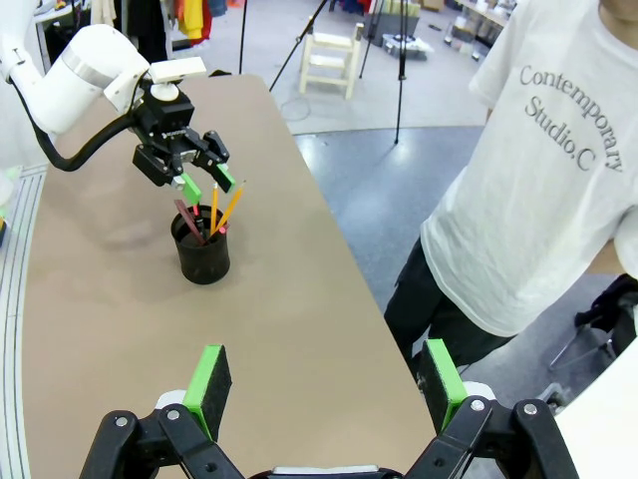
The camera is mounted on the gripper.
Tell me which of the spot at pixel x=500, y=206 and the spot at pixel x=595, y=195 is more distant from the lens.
spot at pixel x=500, y=206

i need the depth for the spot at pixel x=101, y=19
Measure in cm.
138.0

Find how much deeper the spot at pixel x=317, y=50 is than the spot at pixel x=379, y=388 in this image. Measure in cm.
259.7

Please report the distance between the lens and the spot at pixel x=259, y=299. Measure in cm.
55.7

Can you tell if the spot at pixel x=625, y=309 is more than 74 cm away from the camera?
Yes.

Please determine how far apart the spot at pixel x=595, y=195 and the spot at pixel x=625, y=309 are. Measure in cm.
147.6

